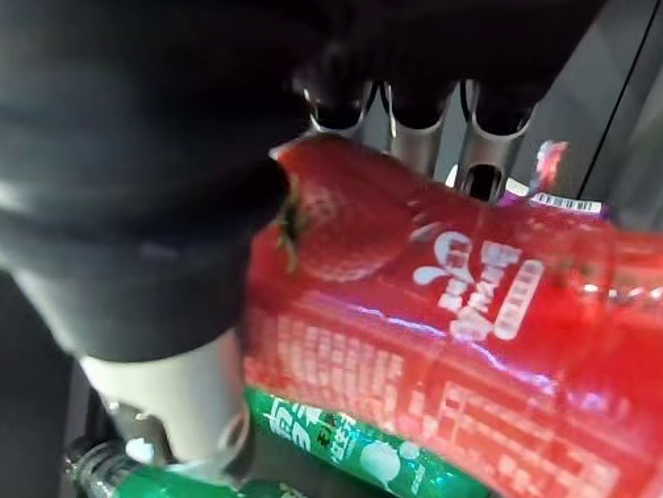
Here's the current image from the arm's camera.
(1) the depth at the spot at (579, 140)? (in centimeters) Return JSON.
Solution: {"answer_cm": 28.2}
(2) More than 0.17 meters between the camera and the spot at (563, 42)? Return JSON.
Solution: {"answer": false}
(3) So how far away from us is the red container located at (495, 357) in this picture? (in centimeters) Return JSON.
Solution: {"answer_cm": 7.4}
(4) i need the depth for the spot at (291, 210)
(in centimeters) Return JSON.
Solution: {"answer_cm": 9.0}
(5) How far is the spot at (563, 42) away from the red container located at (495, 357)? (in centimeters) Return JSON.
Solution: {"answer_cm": 6.0}
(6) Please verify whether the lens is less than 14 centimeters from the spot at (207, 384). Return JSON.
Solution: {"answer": true}
